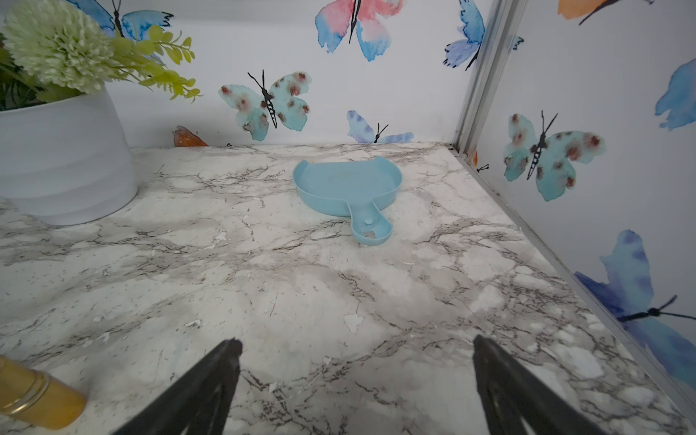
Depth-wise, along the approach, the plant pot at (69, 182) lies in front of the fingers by 16 centimetres.
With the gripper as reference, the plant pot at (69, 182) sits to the left.
